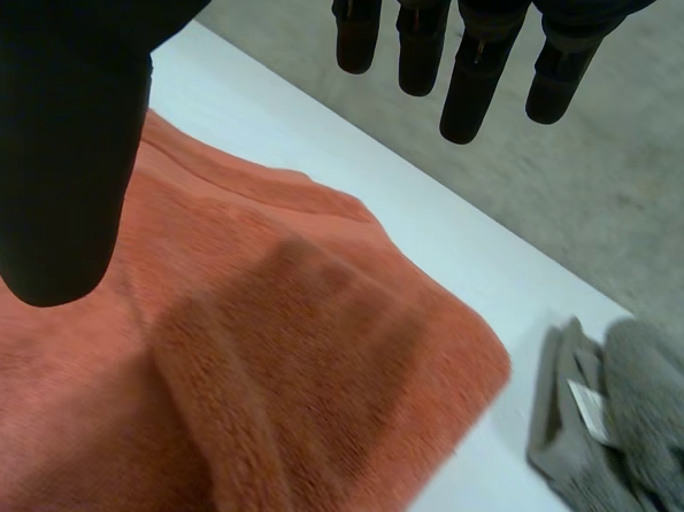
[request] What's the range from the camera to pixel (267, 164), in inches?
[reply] 15.3 inches or so.
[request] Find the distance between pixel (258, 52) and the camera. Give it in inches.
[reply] The camera is 26.6 inches from pixel (258, 52).
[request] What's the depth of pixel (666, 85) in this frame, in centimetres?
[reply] Approximately 49.0 centimetres.
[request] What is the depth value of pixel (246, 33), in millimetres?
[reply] Roughly 674 millimetres.
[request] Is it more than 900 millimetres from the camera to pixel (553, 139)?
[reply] Nope
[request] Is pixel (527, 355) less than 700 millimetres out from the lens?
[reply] Yep
